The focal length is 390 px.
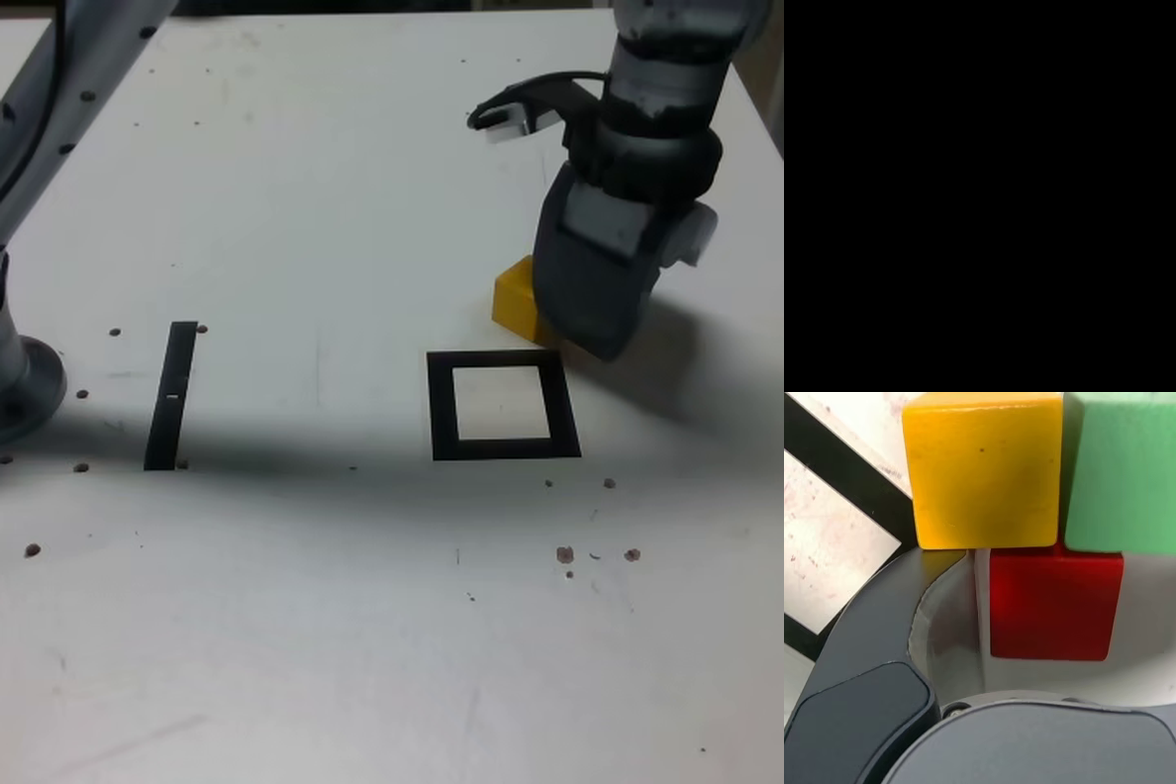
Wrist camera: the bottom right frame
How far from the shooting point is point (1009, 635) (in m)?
0.12

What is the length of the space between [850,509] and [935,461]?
69 mm

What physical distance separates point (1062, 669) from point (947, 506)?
115 millimetres

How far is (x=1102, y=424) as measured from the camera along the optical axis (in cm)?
9.0

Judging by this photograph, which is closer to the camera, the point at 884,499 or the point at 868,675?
the point at 868,675

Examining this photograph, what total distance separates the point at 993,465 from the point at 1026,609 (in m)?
0.04

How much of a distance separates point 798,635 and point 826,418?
0.11 m

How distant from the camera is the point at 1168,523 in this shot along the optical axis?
101 millimetres

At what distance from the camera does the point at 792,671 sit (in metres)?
0.20

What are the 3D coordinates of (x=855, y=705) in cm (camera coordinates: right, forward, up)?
(-2.2, 6.9, -2.1)

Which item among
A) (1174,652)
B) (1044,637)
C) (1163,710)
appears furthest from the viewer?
(1174,652)

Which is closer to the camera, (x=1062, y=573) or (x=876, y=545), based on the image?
(x=1062, y=573)

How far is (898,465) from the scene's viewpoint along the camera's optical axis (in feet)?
0.47

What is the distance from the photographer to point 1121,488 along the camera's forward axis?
0.321 ft

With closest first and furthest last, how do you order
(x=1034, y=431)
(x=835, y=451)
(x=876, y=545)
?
1. (x=1034, y=431)
2. (x=835, y=451)
3. (x=876, y=545)

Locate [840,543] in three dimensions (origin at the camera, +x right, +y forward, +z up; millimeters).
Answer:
(-59, 161, 19)

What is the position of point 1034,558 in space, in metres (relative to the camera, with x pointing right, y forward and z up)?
(0.015, 0.108, 0.008)

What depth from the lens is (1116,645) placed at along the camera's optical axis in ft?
0.59

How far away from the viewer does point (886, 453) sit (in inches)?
5.51

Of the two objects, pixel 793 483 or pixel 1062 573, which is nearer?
pixel 1062 573

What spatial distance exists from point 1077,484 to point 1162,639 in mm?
110

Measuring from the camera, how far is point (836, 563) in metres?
0.17

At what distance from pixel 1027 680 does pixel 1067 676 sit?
1.9 centimetres
